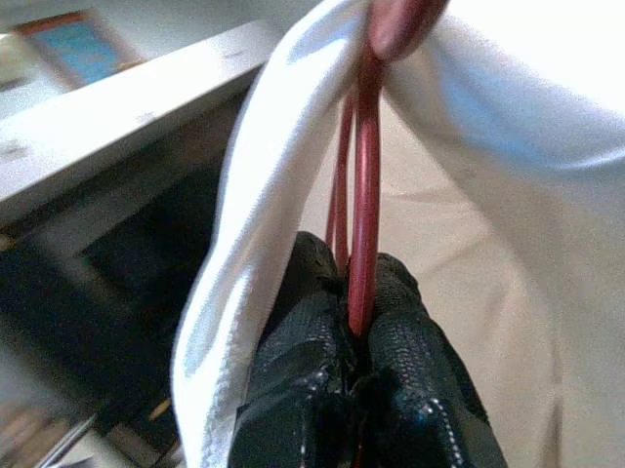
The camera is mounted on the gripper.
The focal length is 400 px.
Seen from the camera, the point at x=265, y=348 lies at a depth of 2.6 inches.
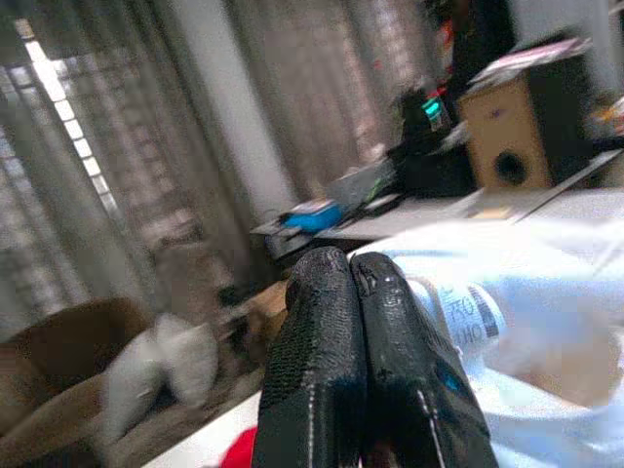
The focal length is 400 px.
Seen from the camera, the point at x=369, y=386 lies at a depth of 2.4 inches.
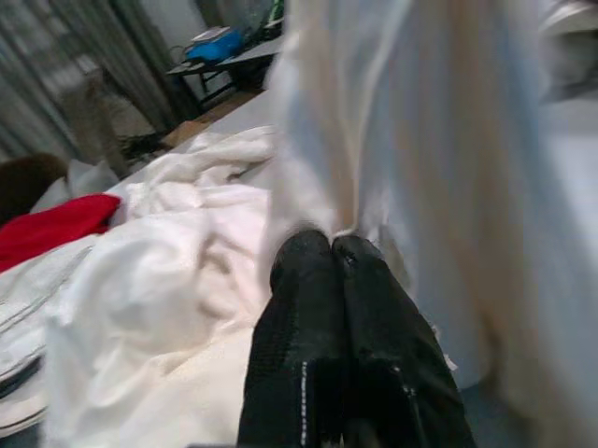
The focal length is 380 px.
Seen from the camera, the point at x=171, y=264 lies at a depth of 8.4 inches.
